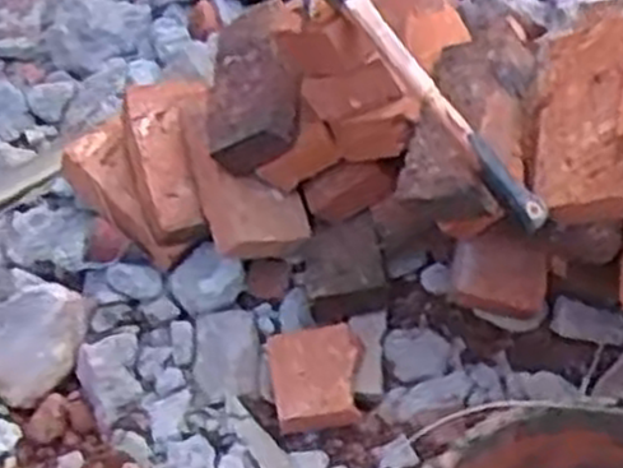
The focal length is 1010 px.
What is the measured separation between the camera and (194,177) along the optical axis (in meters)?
0.94

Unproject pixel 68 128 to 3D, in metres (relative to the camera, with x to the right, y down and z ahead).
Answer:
(-0.267, -0.116, 1.121)

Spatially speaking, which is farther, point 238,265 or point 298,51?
point 238,265

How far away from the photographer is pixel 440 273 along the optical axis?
962 millimetres

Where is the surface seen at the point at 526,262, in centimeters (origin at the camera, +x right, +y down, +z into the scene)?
(19.0, 2.5, 89.1)

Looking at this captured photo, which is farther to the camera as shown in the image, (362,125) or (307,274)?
(307,274)

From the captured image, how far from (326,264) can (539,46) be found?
39.7 centimetres

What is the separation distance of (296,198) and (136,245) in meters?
0.16

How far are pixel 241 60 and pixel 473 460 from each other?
1.344 ft

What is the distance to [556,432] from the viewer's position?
0.74 meters

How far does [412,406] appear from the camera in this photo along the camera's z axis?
35.70 inches

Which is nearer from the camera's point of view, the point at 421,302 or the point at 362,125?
the point at 362,125

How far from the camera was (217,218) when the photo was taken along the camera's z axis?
0.91m

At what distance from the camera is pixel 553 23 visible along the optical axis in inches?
44.46

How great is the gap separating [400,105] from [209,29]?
0.37 m

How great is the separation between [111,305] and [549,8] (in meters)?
0.58

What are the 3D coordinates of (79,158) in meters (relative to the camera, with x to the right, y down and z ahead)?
(-0.223, -0.072, 0.984)

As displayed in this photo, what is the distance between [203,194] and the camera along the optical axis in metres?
0.93

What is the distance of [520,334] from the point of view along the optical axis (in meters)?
0.94

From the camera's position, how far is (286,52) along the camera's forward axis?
2.792ft

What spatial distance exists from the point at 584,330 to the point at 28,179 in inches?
22.52
